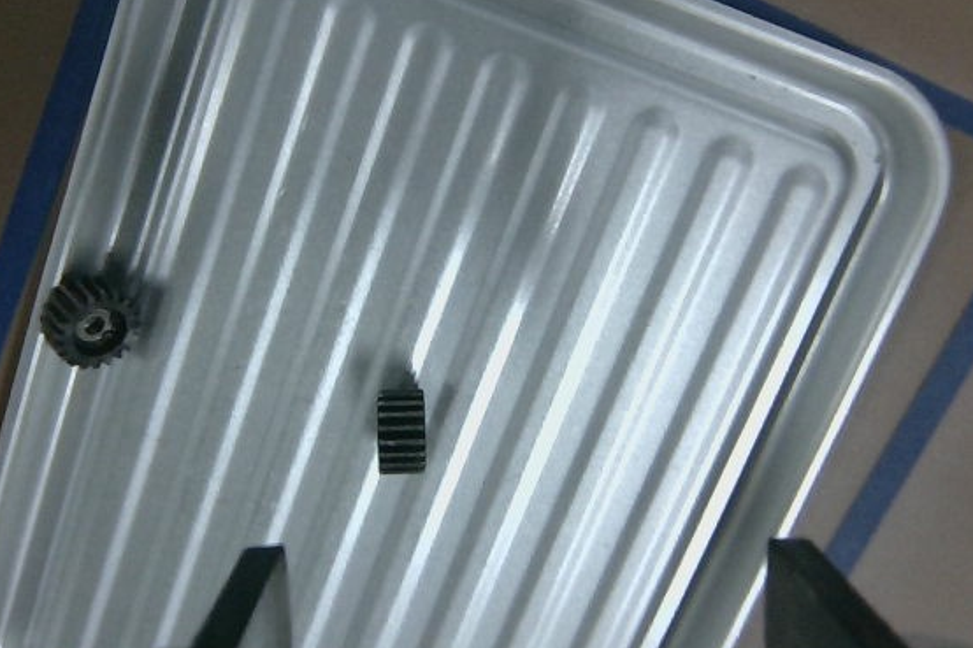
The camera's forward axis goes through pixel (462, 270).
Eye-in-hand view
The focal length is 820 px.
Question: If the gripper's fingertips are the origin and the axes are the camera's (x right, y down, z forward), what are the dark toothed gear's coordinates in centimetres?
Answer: (-10.4, -4.5, 4.4)

